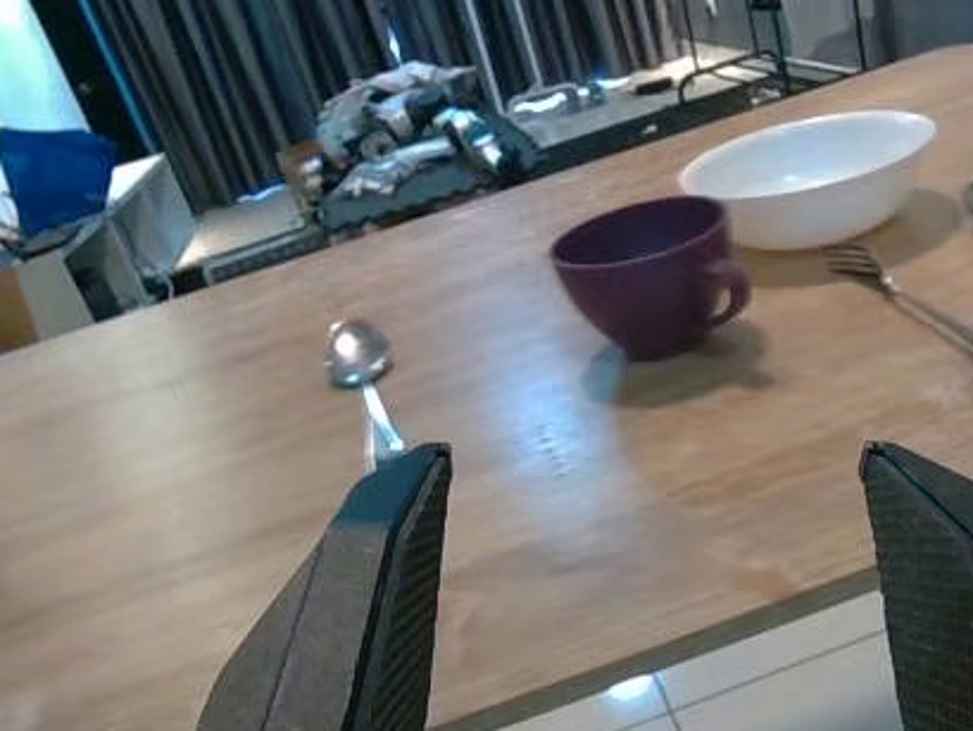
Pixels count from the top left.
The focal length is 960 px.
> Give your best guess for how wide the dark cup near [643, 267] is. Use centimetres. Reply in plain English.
A grasp on the dark cup near [643, 267] requires a jaw opening of about 7.6 cm.
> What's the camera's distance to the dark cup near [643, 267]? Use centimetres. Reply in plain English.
Measured from the camera, the dark cup near [643, 267] is 45.2 cm away.
